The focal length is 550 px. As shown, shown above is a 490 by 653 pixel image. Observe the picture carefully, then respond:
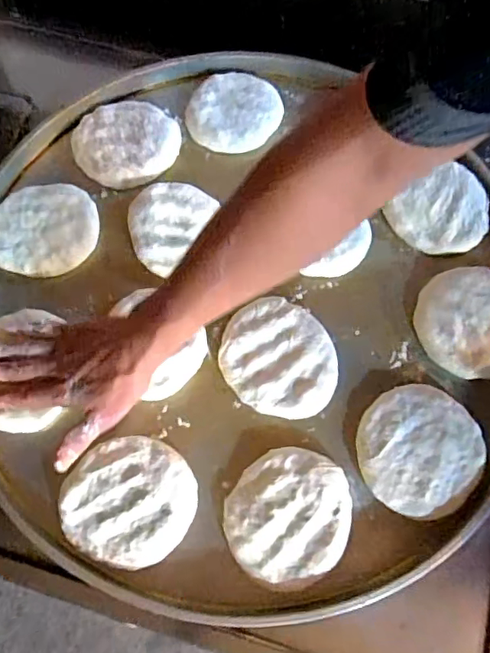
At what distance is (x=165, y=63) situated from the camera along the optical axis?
2.000ft

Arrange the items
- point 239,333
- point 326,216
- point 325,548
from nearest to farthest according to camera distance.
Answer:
point 326,216 < point 325,548 < point 239,333

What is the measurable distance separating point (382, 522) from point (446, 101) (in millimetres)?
362

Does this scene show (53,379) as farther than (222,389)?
No

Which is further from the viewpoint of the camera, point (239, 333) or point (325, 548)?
point (239, 333)

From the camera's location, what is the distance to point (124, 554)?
1.508 feet

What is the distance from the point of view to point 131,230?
1.832 ft

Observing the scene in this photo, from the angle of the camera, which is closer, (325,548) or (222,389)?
(325,548)

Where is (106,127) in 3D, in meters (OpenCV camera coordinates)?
(-0.156, -0.219, 0.593)

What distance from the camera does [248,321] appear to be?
1.745 feet

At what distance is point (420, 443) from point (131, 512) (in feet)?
0.868

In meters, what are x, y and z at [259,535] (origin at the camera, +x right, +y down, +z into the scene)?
(0.010, 0.179, 0.471)

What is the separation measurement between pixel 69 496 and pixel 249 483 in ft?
0.524

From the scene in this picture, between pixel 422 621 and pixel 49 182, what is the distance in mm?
579

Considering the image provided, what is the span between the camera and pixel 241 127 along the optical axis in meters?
0.600

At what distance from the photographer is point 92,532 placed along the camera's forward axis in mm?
463

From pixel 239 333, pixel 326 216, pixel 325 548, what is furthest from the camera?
pixel 239 333

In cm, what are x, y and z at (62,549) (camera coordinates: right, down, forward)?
(-16.2, 19.5, 46.7)

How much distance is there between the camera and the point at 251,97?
0.612 meters

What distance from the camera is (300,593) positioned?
0.481 meters

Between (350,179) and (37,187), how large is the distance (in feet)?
1.189

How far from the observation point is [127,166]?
1.896 ft

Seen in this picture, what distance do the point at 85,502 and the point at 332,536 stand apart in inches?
8.46
